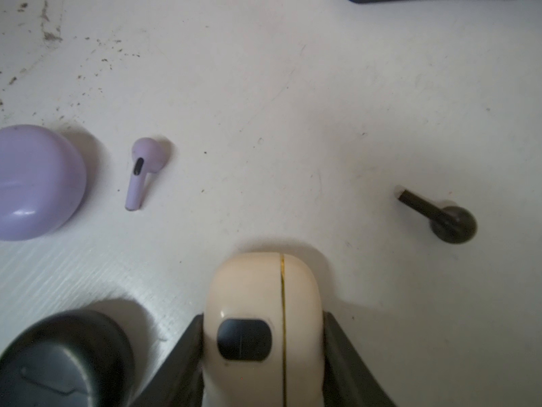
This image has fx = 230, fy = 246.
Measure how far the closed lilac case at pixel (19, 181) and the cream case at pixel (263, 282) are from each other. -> 10.5 centimetres.
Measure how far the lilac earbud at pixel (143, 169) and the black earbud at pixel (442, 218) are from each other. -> 13.3 centimetres.
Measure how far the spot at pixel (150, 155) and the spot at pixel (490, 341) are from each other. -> 16.7 centimetres.
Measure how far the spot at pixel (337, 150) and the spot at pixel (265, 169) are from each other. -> 3.8 centimetres.
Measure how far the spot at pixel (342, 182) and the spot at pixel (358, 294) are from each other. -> 4.9 centimetres.
